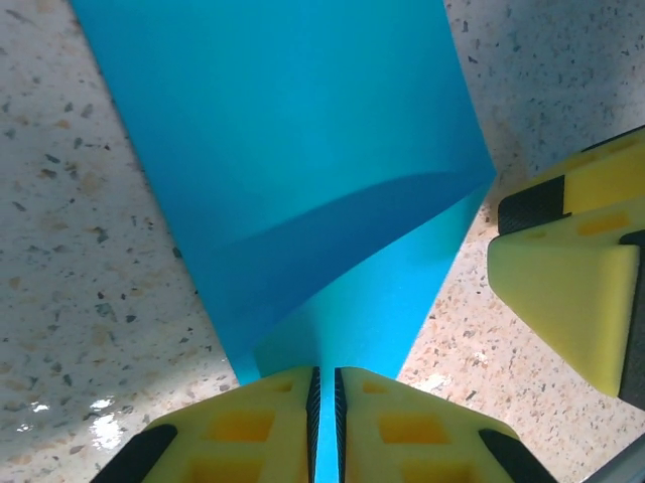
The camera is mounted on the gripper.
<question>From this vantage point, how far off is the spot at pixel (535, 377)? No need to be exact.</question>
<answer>Its depth is about 7 in.</answer>
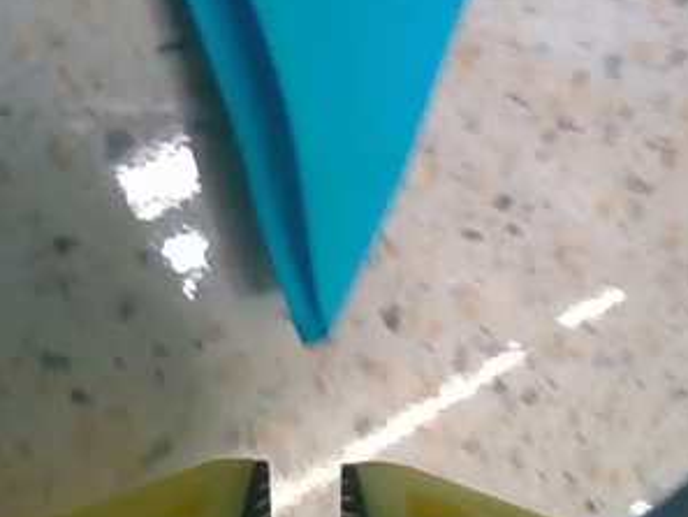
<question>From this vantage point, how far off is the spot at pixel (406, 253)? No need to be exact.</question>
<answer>Its depth is about 4 in.</answer>
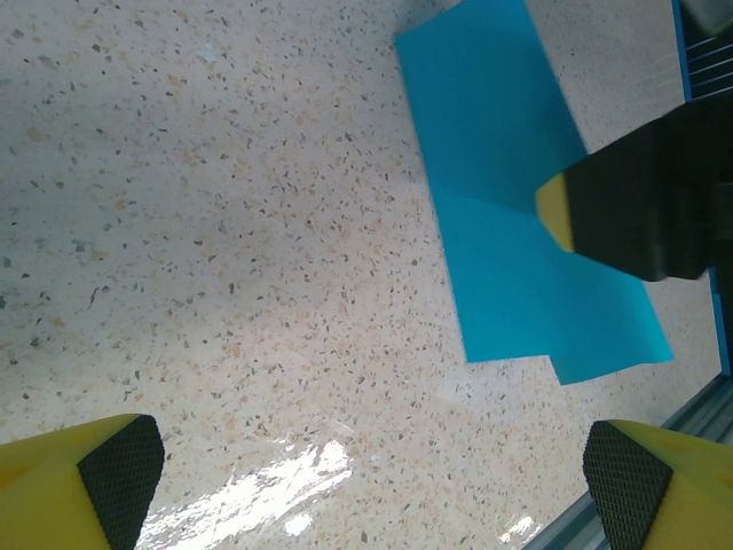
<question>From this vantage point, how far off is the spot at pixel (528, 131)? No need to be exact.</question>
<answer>Its depth is about 9 in.</answer>
